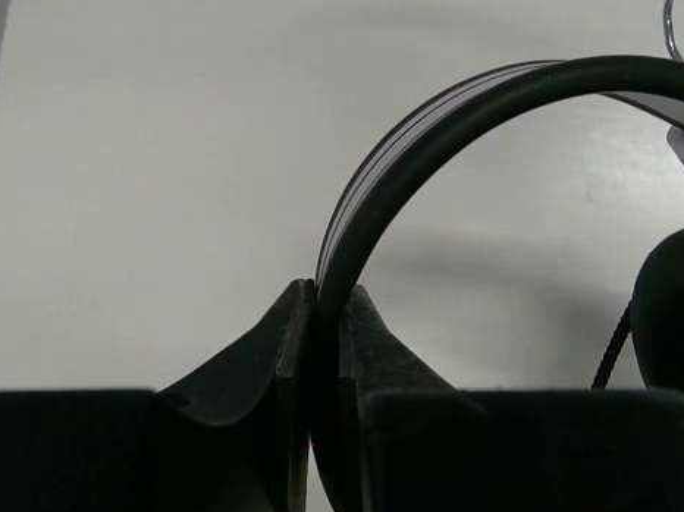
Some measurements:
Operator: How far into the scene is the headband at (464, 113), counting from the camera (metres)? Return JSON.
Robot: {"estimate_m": 0.109}
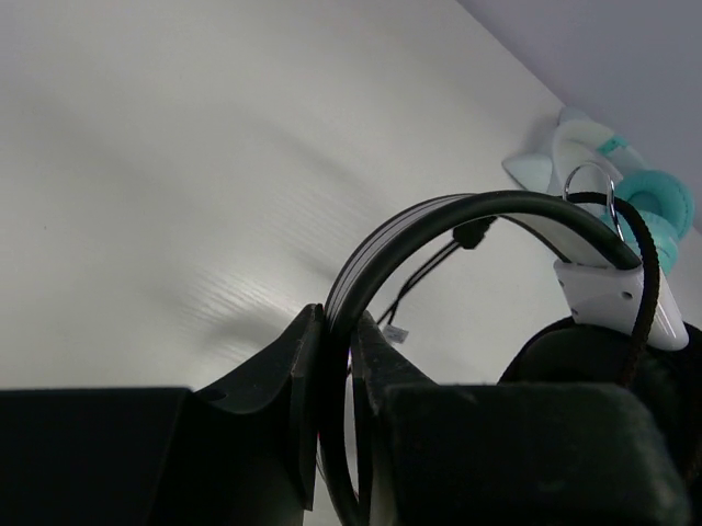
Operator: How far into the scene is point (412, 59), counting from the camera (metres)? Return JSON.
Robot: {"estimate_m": 0.394}
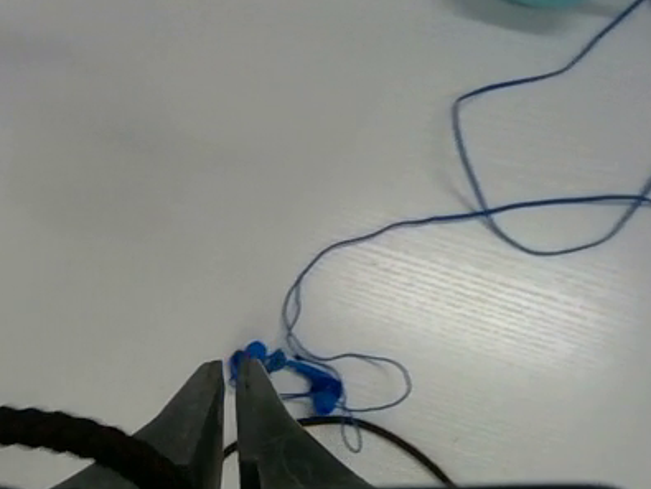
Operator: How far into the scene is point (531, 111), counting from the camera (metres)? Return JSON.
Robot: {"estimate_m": 0.373}
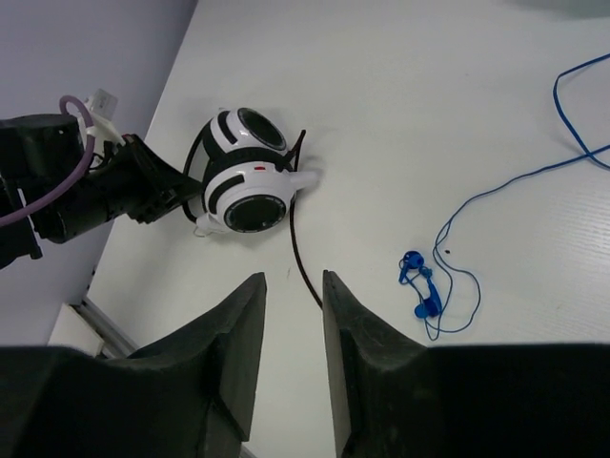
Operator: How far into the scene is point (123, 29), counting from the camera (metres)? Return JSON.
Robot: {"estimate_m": 0.680}
